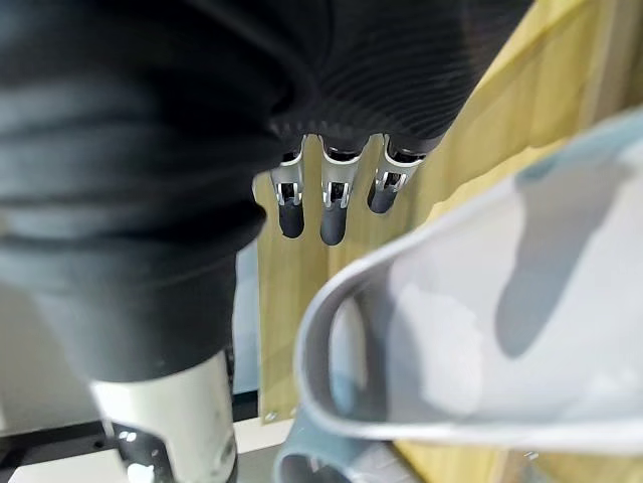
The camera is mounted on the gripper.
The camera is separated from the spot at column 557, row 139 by 10.3 centimeters.
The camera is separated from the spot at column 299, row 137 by 7.5 centimeters.
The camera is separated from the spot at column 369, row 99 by 6.5 centimeters.
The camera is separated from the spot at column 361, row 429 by 13.6 centimeters.
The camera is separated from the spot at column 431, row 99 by 6.9 centimeters.
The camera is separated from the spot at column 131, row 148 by 3.9 centimeters.
